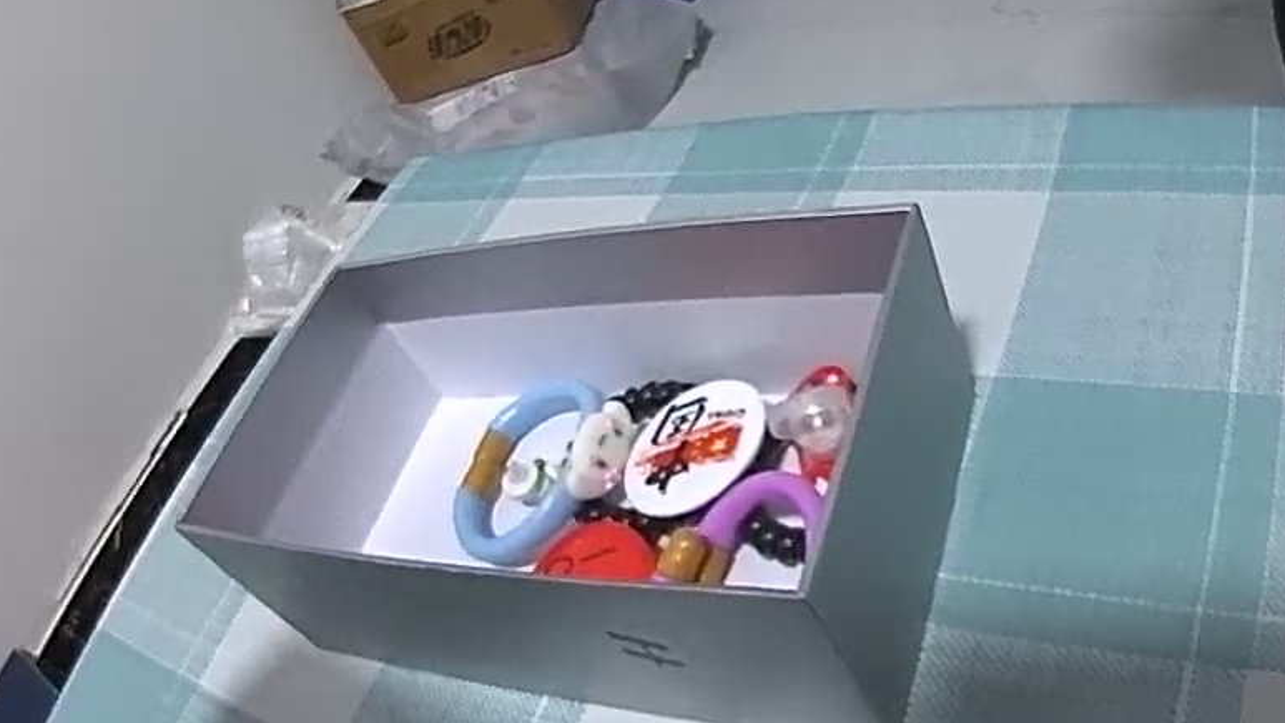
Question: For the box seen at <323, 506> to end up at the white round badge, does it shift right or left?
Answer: right

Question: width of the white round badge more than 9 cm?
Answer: no

